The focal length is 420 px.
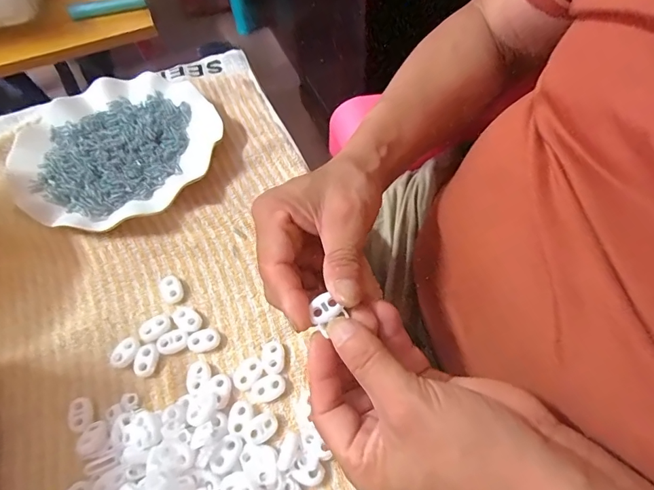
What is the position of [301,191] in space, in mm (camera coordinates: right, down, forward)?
(-16, -34, 261)

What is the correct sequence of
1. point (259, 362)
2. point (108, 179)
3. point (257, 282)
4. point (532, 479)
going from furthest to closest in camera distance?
point (108, 179), point (257, 282), point (259, 362), point (532, 479)

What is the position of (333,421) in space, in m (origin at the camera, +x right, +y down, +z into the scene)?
(0.003, 0.094, 0.224)

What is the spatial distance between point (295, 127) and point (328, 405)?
1.16m

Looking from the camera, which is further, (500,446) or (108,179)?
(108,179)

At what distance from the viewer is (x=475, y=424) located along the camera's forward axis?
18.9 centimetres

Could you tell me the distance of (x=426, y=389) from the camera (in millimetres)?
199

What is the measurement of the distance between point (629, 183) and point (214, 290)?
270mm

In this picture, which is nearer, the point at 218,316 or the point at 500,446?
the point at 500,446

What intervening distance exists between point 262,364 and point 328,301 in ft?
0.26

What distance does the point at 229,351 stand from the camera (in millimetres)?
297

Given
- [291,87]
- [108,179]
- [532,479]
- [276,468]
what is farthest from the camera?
[291,87]

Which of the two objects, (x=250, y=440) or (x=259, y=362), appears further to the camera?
(x=259, y=362)

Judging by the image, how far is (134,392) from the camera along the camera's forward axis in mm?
283

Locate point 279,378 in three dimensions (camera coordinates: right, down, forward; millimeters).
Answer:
(-32, 89, 279)

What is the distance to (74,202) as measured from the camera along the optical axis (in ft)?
1.14

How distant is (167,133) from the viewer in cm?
39.4

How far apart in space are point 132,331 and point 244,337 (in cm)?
8.4

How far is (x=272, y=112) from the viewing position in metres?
0.41

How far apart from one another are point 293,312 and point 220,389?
0.09 metres

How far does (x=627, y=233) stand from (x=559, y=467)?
0.12 m

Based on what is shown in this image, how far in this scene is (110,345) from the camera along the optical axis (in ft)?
0.99

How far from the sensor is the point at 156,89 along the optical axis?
0.42 meters
